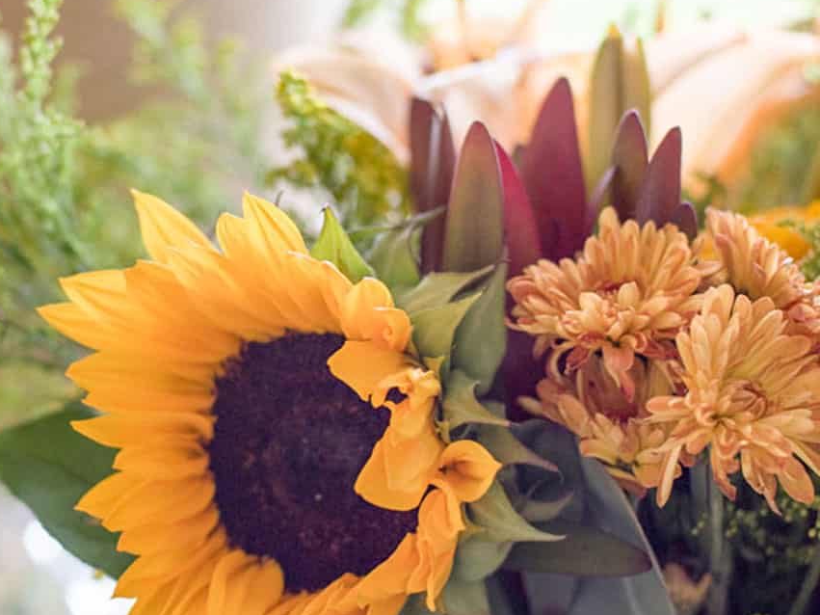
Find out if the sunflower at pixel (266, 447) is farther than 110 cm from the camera no
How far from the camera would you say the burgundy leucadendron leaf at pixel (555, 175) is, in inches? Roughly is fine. 23 in
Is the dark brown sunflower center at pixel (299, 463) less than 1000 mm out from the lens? yes
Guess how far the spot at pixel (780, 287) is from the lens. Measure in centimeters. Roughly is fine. 53 cm
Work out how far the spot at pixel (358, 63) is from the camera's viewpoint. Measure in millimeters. 667 mm
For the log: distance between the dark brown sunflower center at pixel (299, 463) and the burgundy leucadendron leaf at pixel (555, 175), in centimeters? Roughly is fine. 10 cm
